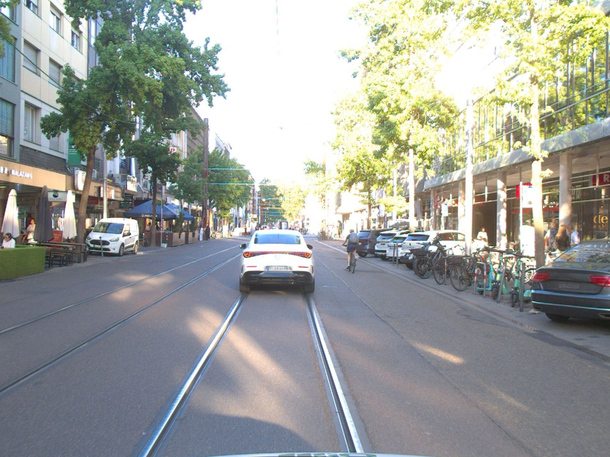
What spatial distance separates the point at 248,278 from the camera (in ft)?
45.4

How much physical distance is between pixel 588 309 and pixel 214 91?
23.0 m

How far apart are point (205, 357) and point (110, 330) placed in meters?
2.46

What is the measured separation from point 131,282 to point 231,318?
7.31 m

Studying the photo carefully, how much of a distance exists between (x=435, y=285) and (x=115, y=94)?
1568 centimetres

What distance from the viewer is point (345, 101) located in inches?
1695

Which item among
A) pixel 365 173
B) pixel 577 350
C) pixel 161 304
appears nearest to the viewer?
pixel 577 350

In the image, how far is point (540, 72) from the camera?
13.7m

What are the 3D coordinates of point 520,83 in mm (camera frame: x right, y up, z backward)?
(4688, 3023, -13479)

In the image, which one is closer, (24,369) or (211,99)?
(24,369)

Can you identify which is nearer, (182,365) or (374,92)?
(182,365)

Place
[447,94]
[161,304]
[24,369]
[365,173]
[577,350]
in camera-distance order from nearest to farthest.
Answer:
[24,369] < [577,350] < [161,304] < [447,94] < [365,173]

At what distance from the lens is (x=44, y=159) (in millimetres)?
34085

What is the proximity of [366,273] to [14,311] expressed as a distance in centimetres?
1360

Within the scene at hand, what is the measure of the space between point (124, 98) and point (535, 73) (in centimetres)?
1751

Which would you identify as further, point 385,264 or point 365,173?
point 365,173

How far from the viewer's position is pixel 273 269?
545 inches

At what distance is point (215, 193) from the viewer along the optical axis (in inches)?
2878

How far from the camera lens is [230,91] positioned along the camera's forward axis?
30.3m

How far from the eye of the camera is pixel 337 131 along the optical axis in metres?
44.0

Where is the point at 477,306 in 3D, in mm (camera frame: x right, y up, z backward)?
(3839, -1656, -13799)

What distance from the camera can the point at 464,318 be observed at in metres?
11.5

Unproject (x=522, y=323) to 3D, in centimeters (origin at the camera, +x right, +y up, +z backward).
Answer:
(402, -167, -1147)
